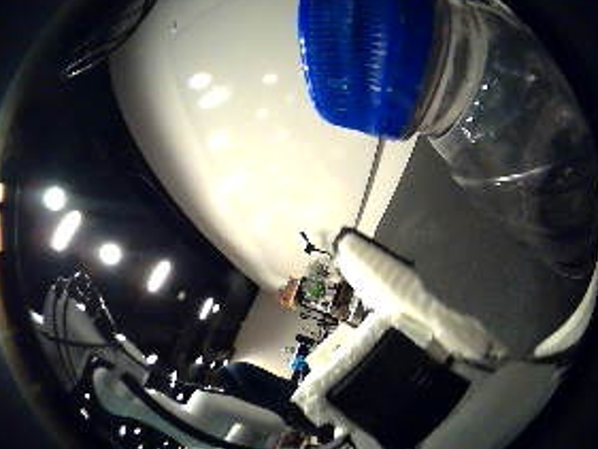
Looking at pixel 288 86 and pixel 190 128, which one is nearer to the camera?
pixel 288 86

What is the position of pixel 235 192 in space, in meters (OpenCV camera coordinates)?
(-0.607, -0.301, 1.491)

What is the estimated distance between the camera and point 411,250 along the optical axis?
15.26 inches

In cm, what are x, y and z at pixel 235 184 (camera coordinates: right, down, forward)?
(-56.9, -35.7, 138.6)

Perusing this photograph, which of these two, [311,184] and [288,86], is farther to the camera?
[311,184]

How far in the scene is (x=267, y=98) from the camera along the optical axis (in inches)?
26.90

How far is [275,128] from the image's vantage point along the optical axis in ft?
2.67

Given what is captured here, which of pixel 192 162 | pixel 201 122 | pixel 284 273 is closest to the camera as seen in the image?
pixel 201 122

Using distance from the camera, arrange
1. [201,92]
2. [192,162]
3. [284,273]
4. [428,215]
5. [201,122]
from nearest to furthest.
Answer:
[428,215] < [201,92] < [201,122] < [192,162] < [284,273]

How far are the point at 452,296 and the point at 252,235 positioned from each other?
211.7 centimetres

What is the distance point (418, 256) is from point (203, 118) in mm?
1393

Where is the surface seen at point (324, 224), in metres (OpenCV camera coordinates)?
(0.209, 0.000, 1.337)

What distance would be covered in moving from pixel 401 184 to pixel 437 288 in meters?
0.61

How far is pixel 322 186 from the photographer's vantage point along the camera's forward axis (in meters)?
1.02

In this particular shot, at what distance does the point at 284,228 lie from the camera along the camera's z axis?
1.65m

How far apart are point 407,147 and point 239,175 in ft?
3.86

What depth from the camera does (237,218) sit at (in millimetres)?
1891

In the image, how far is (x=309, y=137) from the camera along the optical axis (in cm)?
78.2

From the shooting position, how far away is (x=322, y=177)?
0.96m

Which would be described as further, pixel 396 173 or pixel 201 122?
pixel 201 122

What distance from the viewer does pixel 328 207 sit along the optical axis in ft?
3.78

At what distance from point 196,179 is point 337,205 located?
153.3 cm

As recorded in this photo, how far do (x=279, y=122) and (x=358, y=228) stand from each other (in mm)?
897
